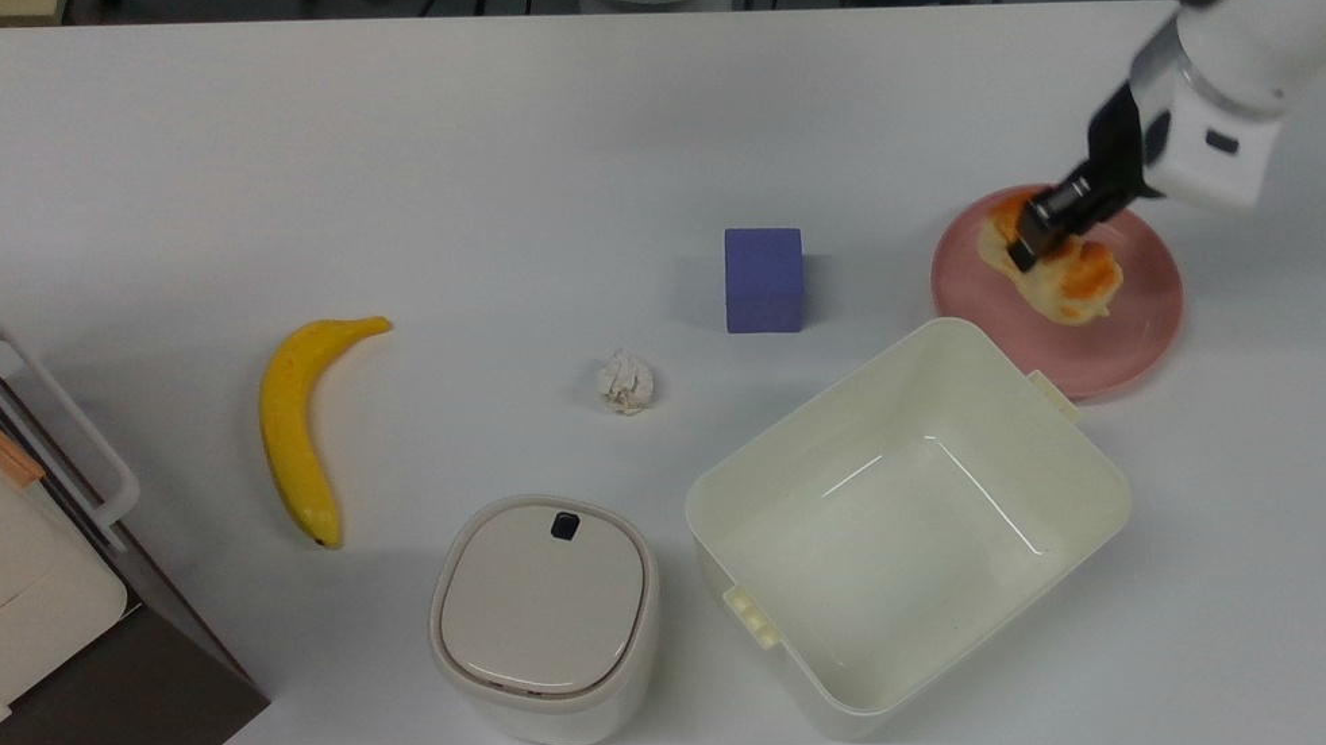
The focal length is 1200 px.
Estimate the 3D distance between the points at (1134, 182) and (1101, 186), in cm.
2.4
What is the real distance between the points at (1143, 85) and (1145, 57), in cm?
1.7
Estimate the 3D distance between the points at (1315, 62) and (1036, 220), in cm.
19.6
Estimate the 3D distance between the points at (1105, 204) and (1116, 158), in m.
0.048
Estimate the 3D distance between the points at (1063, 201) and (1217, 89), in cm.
13.0
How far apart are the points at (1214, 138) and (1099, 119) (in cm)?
9.7
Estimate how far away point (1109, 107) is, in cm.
75.2
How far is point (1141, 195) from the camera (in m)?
0.765
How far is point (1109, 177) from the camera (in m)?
0.763
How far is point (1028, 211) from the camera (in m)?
0.799
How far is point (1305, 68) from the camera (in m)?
0.651
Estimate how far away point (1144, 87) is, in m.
0.710
